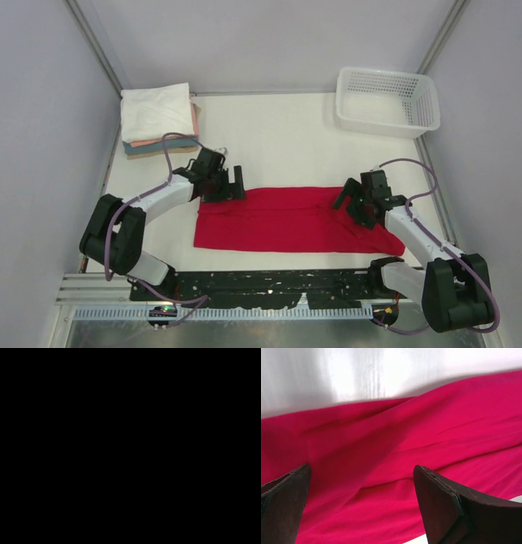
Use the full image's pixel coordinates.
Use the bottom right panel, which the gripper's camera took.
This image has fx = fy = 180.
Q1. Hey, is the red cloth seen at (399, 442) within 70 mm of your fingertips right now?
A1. Yes

